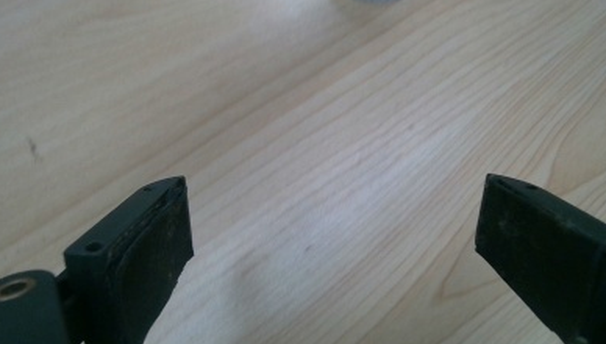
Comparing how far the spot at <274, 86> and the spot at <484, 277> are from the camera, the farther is the spot at <274, 86>.
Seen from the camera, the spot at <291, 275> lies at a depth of 143 mm.
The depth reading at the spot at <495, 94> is 179 mm.
